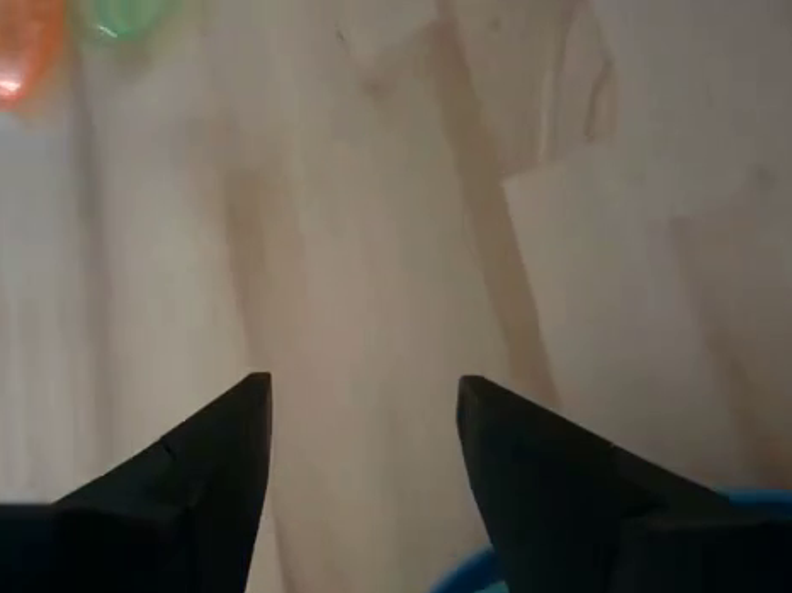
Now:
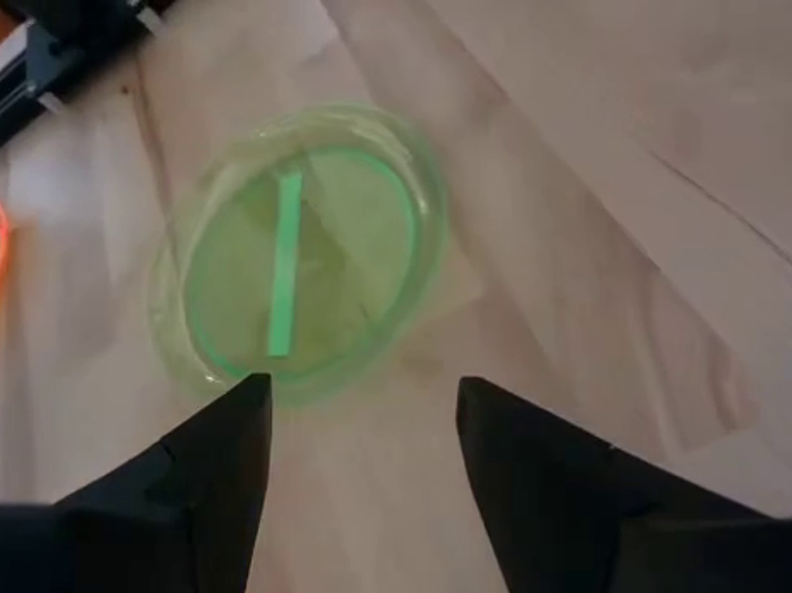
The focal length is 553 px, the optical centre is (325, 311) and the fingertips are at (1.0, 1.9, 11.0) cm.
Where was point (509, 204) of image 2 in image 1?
out of view
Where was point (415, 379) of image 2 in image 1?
[371, 100]
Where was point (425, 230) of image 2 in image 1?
out of view
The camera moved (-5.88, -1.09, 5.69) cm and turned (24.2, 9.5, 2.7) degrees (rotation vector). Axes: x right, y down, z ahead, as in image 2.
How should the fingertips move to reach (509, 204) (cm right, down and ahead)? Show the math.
Match in image 1: out of view, so can't triangulate
Depth ≈ 21.9 cm
Right of the camera = (x - centre x) · depth / focal length = (509 - 325) · 21.9 / 553 = 7.3 cm
Down from the camera = (y - centre y) · depth / focal length = (204 - 311) · 21.9 / 553 = -4.2 cm
Offset = (right, down, depth) - fingertips = (7.3, -4.2, 21.9) - (1.0, 1.9, 11.0) = (6.3, -6.1, 10.9) cm
Would closing now pinch that exact spot? no
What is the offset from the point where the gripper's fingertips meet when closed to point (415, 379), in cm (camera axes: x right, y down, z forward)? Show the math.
Match in image 1: (371, 100)
Lens distortion: small
Without the rotation = (371, 100) rotated by (-24.2, -9.5, -2.7) degrees = (274, 344)
Parallax in x = 274 - 415 = -141 px
Pixels from centre = 274 - 325 = -51 px
Depth = (focal length · move right - pixels from centre · move ahead) / parallax = (553 · (-5.88) - (-51) · 5.69) / (-141) = (-3251.64 - (-290.19)) / (-141) = -2961.45 / (-141) = 21.0 cm
Right of the camera = (x - centre x) · depth / focal length = (415 - 325) · 21.0 / 553 = 3.4 cm
Down from the camera = (y - centre y) · depth / focal length = (379 - 311) · 21.0 / 553 = 2.6 cm
Offset = (right, down, depth) - fingertips = (3.4, 2.6, 21.0) - (1.0, 1.9, 11.0) = (2.4, 0.7, 10.0) cm
Would closing now pinch that exact spot? no
